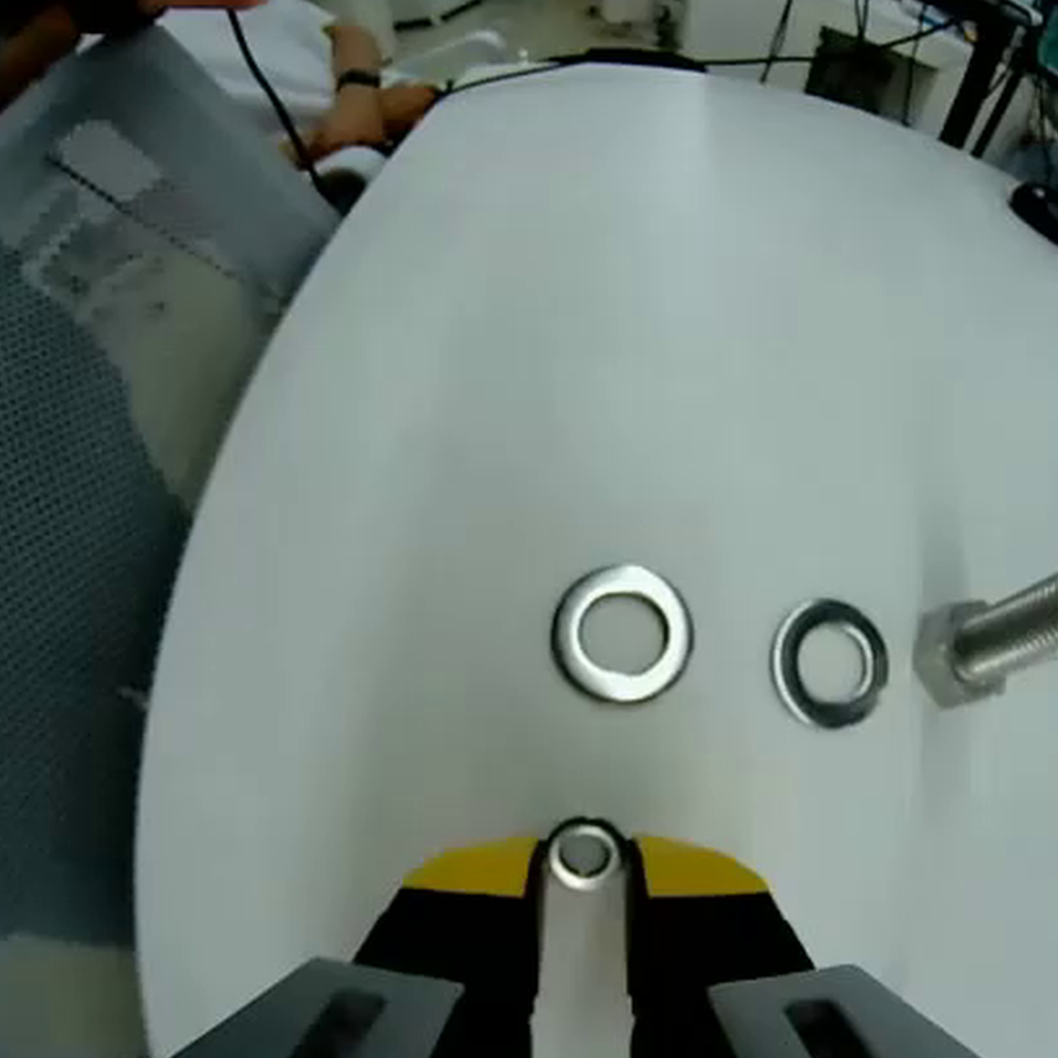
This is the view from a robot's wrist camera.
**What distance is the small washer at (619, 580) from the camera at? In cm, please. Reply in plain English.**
The small washer at (619, 580) sits 14.3 centimetres from the camera.

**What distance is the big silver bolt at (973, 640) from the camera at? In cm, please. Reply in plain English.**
The big silver bolt at (973, 640) sits 11.7 centimetres from the camera.

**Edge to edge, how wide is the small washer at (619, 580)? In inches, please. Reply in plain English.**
The small washer at (619, 580) is approximately 1.4 inches in width.

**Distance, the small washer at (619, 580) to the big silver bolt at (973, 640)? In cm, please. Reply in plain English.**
The distance of the small washer at (619, 580) from the big silver bolt at (973, 640) is about 9.8 centimetres.

